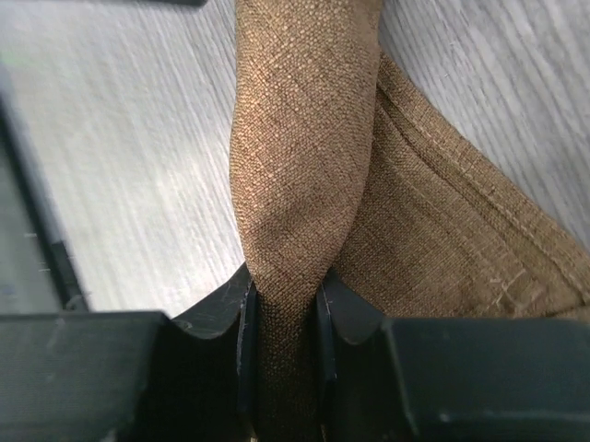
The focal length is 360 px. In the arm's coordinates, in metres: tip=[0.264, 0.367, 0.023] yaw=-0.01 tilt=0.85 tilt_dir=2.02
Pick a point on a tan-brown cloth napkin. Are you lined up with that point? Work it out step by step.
Tan-brown cloth napkin: pixel (353, 177)
Going straight down, the gripper lands at: (298, 259)
Error right in the image ≈ 0.034 m
Error up in the image ≈ 0.036 m
Image right, in the arm's axes = (cos(yaw), sin(yaw)) = (cos(-0.01), sin(-0.01)) = (1.000, -0.010)
Image up, in the arm's axes = (-sin(yaw), cos(yaw)) = (0.010, 1.000)
Move = error right × image right + error up × image up = 0.034 × (1.000, -0.010) + 0.036 × (0.010, 1.000) = (0.034, 0.036) m
Goal = tip + move = (0.264, 0.367) + (0.034, 0.036) = (0.298, 0.403) m
Length of the move = √(0.034² + 0.036²) = 0.050 m
Lined up (within 0.02 m)? 0.050 ≥ 0.02, so no
